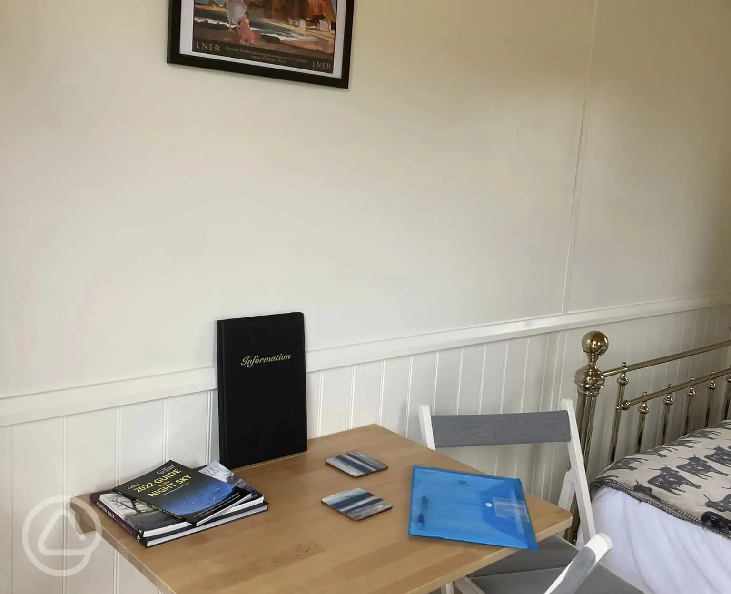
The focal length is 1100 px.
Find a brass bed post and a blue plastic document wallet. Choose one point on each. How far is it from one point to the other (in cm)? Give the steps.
Brass bed post: pixel (587, 404), depth: about 272.2 cm
Blue plastic document wallet: pixel (470, 508), depth: about 208.2 cm
Offset in the image plane: about 37.7 cm
Depth offset = 272.2 - 208.2 = 64.0 cm
Straight-line distance = sqrt(offset in the image plane^2 + depth offset^2) = sqrt(37.7^2 + 64.0^2) = 74.3 cm
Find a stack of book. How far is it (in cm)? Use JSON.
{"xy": [180, 501], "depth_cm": 196.3}
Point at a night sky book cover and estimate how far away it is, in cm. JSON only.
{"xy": [182, 492], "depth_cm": 199.0}
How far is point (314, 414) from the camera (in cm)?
237.6
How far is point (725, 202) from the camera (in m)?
3.546
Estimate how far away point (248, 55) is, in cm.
210.4
